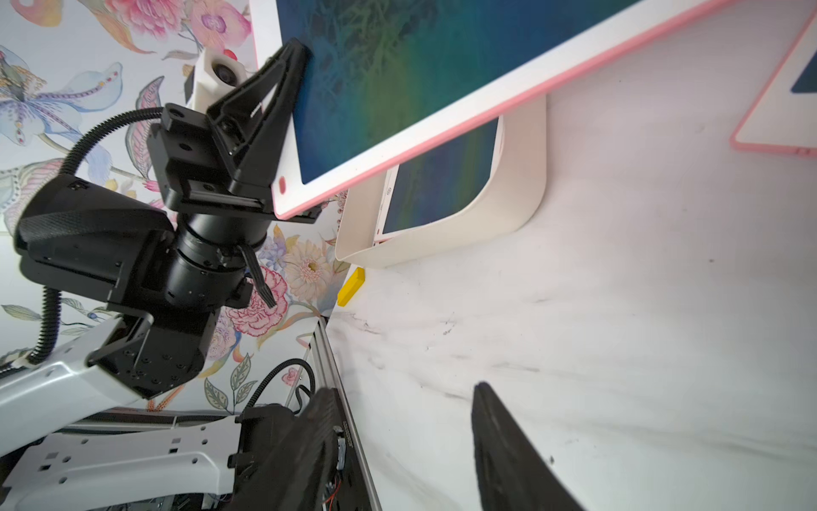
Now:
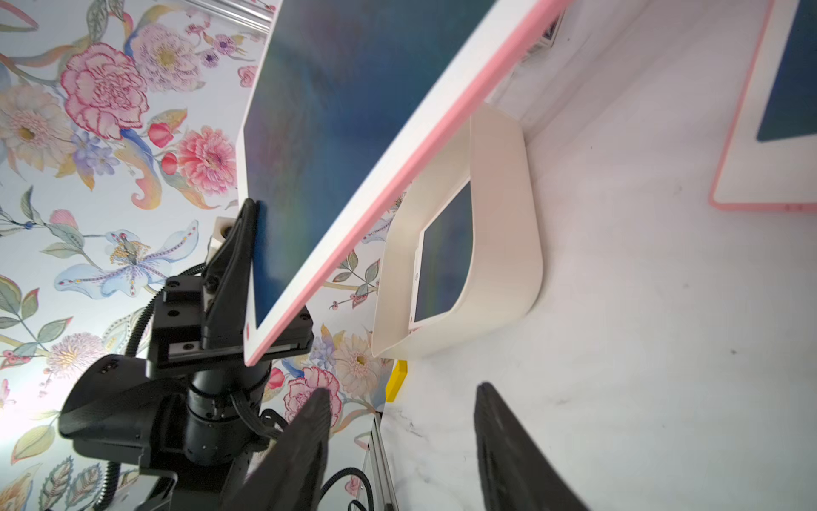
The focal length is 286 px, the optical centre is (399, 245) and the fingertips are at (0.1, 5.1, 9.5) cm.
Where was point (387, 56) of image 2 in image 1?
out of view
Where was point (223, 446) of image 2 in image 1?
[208, 296]
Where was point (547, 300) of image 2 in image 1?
[541, 218]
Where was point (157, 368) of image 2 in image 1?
[180, 201]
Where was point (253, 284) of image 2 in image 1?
[294, 136]
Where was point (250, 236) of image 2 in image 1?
[296, 84]
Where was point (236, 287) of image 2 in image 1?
[274, 135]
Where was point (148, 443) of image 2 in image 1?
[127, 276]
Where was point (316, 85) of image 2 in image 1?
out of view
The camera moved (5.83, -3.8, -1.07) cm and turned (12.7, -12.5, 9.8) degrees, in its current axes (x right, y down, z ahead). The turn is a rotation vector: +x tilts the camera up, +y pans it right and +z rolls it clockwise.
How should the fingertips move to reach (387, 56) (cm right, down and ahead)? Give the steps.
Same point in image 1: out of view, so can't triangulate
Depth ≈ 8.8 cm
Right of the camera ≈ -0.4 cm
Down from the camera ≈ -5.4 cm
Offset = (right, down, depth) - fingertips = (-0.4, -5.4, 8.8) - (0.1, 5.1, 9.5) = (-0.5, -10.5, -0.7) cm
Between the fingers? no
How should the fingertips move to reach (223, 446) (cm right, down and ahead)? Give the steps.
Same point in image 1: (208, 296)
Lens distortion: small
With the camera's turn undone = (208, 296) rotated by (-12.7, 12.5, -9.8) degrees = (293, 382)
Disparity in x = 293 - 223 = 70 px
Pixels from centre = 293 - 399 = -106 px
Depth = (focal length · move right - pixels from centre · move ahead) / disparity = (286 · 5.83 - (-106) · (-1.07)) / 70 = (1667.38 - 113.42) / 70 = 1553.96 / 70 = 22.2 cm
Right of the camera ≈ -13.6 cm
Down from the camera ≈ 14.6 cm
Offset = (right, down, depth) - fingertips = (-13.6, 14.6, 22.2) - (0.1, 5.1, 9.5) = (-13.7, 9.5, 12.7) cm
Between the fingers? no
